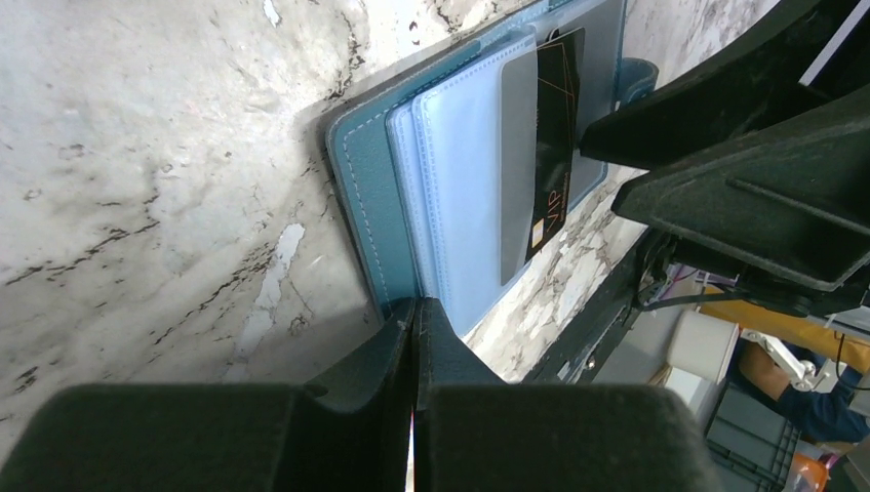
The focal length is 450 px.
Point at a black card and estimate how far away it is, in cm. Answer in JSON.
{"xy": [560, 51], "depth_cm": 15.1}
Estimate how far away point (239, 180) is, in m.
0.093
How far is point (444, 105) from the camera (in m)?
0.116
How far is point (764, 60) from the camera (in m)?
0.174
